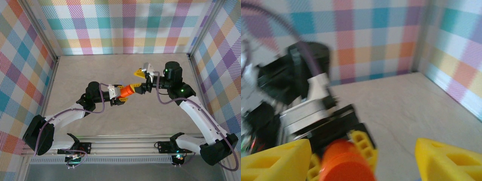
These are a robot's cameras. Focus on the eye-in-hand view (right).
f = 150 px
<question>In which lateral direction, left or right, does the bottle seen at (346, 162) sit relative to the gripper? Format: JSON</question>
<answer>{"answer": "left"}</answer>
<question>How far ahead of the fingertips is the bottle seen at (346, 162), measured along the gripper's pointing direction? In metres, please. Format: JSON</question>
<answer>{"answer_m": 0.012}</answer>
